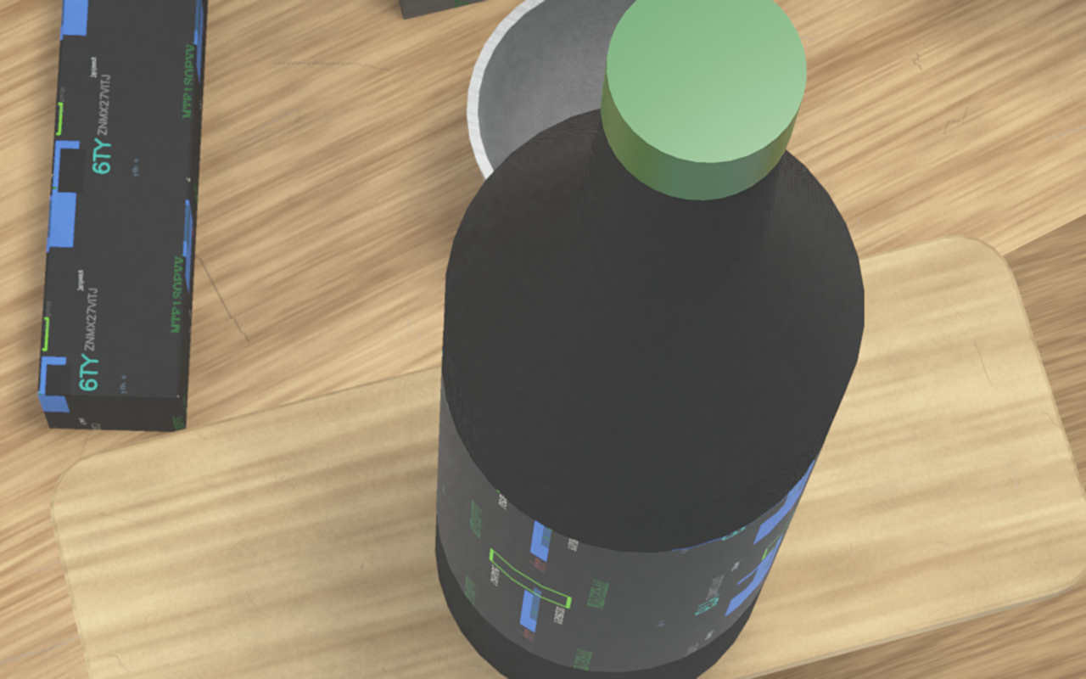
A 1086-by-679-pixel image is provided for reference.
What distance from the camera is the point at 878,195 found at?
1.11 meters

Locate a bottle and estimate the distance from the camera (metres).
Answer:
(642,356), 0.608 metres

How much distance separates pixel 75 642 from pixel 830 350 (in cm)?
47.2

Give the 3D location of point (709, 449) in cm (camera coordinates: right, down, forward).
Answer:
(2.9, 1.9, 62.8)

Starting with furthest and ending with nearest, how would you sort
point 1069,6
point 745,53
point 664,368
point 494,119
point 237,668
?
point 1069,6
point 494,119
point 237,668
point 664,368
point 745,53

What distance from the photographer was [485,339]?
0.63m

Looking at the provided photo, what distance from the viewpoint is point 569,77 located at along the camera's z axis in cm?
107.1

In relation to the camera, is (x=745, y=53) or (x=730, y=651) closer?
(x=745, y=53)

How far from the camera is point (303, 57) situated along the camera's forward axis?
1115 mm

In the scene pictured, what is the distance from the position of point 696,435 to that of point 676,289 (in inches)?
1.63

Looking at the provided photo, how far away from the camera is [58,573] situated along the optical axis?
1.06 meters

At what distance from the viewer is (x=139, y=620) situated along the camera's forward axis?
81.8 cm

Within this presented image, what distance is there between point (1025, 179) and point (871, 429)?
0.961ft

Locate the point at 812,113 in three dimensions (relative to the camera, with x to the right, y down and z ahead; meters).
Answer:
(0.083, -0.070, 1.116)

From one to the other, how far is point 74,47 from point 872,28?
9.77 inches

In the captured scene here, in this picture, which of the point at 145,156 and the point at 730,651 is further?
the point at 145,156

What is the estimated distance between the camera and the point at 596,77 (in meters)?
1.07

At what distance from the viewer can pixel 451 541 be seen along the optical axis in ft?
2.49
